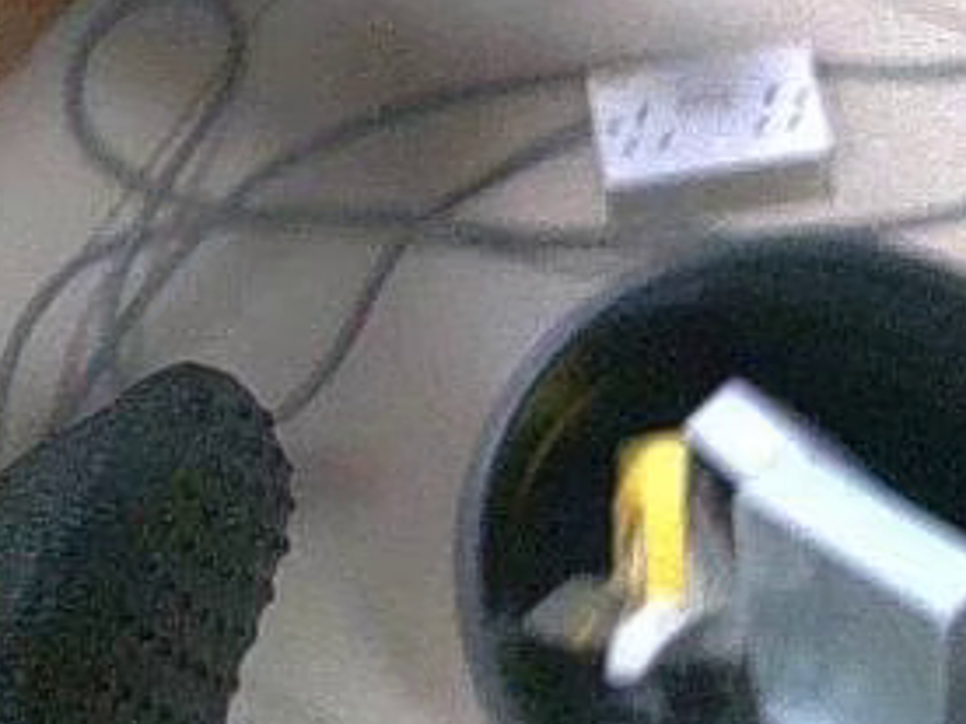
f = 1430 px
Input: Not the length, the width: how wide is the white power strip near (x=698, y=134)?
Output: 8.8 cm
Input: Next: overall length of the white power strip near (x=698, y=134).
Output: 13.0 cm
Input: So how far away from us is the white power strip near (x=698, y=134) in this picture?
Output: 79.4 cm
